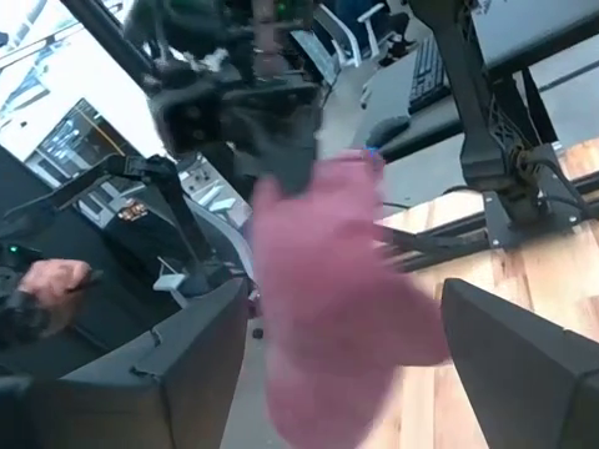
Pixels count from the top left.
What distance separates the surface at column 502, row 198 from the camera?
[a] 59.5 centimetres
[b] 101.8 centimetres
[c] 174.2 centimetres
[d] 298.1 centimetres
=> a
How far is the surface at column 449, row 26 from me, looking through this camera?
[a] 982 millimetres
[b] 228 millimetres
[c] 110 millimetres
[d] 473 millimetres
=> d
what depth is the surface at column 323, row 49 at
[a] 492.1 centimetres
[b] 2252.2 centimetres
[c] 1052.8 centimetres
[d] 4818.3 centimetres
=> a
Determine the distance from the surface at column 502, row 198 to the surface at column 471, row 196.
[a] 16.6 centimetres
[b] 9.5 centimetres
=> a
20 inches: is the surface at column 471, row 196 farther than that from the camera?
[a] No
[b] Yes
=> b
